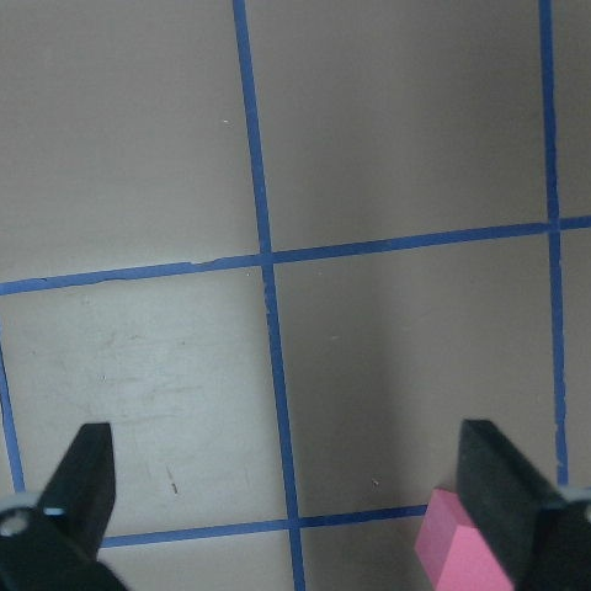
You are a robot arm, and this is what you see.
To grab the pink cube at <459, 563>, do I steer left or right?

Going by the photo, right.

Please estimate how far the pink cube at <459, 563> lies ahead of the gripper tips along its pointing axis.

Roughly 24.7 centimeters ahead of the tips.

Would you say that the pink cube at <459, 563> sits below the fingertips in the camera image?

Yes.

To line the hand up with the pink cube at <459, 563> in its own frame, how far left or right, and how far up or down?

You'd move 15.0 centimeters right and 22.5 centimeters down.

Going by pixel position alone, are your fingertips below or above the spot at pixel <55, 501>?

In the frame, the fingertips are above the spot at pixel <55, 501>.

